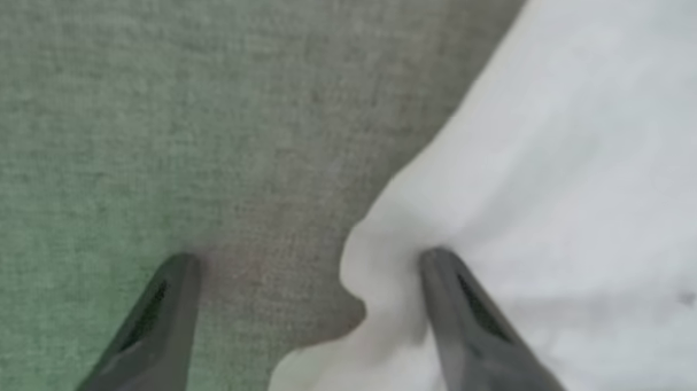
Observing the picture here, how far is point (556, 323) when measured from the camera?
10.2 cm

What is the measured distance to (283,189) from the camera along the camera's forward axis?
86mm

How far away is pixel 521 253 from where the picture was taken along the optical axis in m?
0.10

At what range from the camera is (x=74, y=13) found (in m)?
0.07

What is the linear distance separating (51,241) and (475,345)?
6.6cm

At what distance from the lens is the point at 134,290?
91 millimetres

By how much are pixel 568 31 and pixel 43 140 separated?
0.08m

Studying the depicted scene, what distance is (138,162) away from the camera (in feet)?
0.27

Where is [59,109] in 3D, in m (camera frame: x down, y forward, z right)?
(-0.012, 0.078, -0.042)

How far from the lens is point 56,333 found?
9.3cm

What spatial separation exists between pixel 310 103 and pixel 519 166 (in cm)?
3.5

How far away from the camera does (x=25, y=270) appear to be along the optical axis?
0.09 m

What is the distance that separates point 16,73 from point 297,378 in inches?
2.66

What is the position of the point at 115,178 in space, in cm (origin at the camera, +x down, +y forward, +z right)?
(-0.3, 8.3, -3.5)

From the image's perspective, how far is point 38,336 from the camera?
0.304ft

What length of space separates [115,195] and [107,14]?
2.7cm

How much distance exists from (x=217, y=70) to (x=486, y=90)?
39 mm

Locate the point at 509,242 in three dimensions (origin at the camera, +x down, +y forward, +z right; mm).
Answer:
(8, 94, 26)
